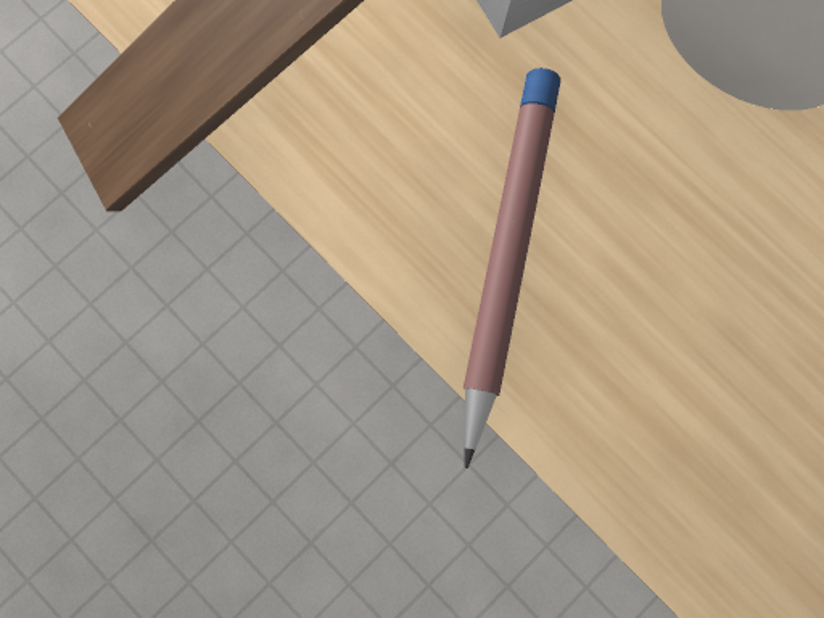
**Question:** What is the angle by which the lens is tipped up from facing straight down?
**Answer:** Approx. 9 degrees

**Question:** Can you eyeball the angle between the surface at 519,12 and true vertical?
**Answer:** Approx. 0 degrees

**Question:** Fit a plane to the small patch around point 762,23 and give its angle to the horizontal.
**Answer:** Approx. 90 degrees

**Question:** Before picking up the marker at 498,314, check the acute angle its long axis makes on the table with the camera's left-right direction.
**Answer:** Approx. 78 degrees

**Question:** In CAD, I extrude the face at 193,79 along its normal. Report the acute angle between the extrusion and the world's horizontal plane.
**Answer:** Approx. 61 degrees

